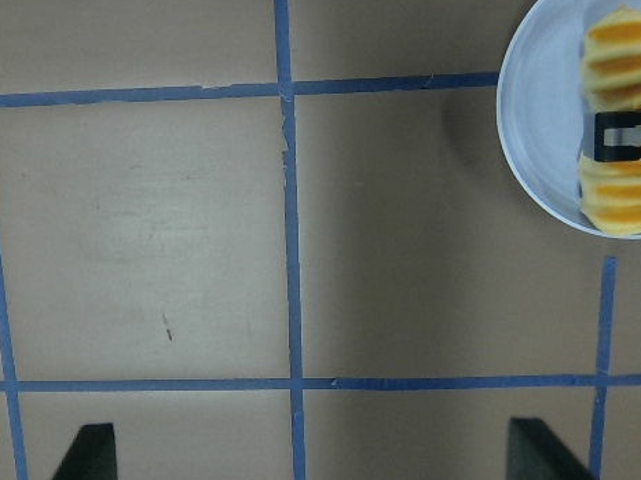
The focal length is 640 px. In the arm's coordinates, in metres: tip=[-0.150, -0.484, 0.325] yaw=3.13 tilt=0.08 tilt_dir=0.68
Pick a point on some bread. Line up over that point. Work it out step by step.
Bread: pixel (629, 44)
Spot straight below the gripper: (304, 208)
Error right in the image ≈ 0.210 m
Error up in the image ≈ 0.112 m
Image right, in the arm's axes = (cos(yaw), sin(yaw)) = (cos(3.13), sin(3.13)) = (-1.000, 0.012)
Image up, in the arm's axes = (-sin(yaw), cos(yaw)) = (-0.012, -1.000)
Move = error right × image right + error up × image up = 0.210 × (-1.000, 0.012) + 0.112 × (-0.012, -1.000) = (-0.211, -0.109) m
New position = tip + move = (-0.150, -0.484) + (-0.211, -0.109) = (-0.361, -0.593) m
Distance to move = √((-0.211)² + (-0.109)²) = 0.237 m
Lined up to begin with (within 0.02 m)? 0.237 ≥ 0.02, so no
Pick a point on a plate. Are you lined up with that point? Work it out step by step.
Plate: pixel (537, 105)
Spot straight below the gripper: (304, 208)
Error right in the image ≈ 0.167 m
Error up in the image ≈ 0.075 m
Image right, in the arm's axes = (cos(yaw), sin(yaw)) = (cos(3.13), sin(3.13)) = (-1.000, 0.012)
Image up, in the arm's axes = (-sin(yaw), cos(yaw)) = (-0.012, -1.000)
Move = error right × image right + error up × image up = 0.167 × (-1.000, 0.012) + 0.075 × (-0.012, -1.000) = (-0.168, -0.073) m
New position = tip + move = (-0.150, -0.484) + (-0.168, -0.073) = (-0.318, -0.557) m
Distance to move = √((-0.168)² + (-0.073)²) = 0.183 m
Lined up (within 0.02 m)? 0.183 ≥ 0.02, so no
